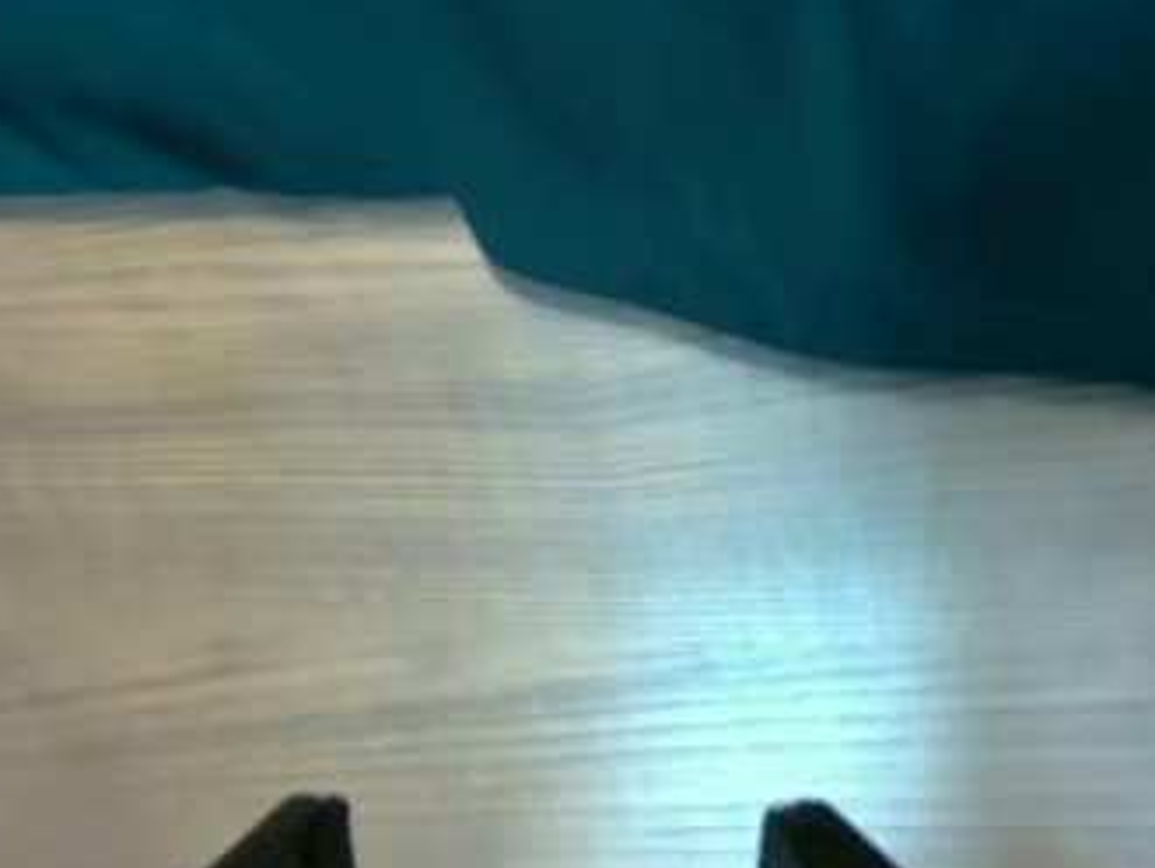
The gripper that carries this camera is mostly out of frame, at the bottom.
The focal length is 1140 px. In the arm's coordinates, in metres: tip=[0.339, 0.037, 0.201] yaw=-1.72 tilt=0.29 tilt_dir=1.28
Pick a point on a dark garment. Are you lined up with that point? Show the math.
Dark garment: pixel (890, 92)
Going straight down, the gripper lands at: (792, 279)
Gap right in the picture ≈ 0.018 m
Gap up in the picture ≈ 0.045 m
Picture right, in the arm's axes = (cos(yaw), sin(yaw)) = (cos(-1.72), sin(-1.72)) = (-0.149, -0.989)
Picture up, in the arm's axes = (-sin(yaw), cos(yaw)) = (0.989, -0.149)
Move = gap right × picture right + gap up × picture up = 0.018 × (-0.149, -0.989) + 0.045 × (0.989, -0.149) = (0.042, -0.025) m
Target = tip + move = (0.339, 0.037) + (0.042, -0.025) = (0.381, 0.012) m
Distance to move = √(0.042² + (-0.025)²) = 0.049 m
Lined up (within 0.02 m)? 0.049 ≥ 0.02, so no
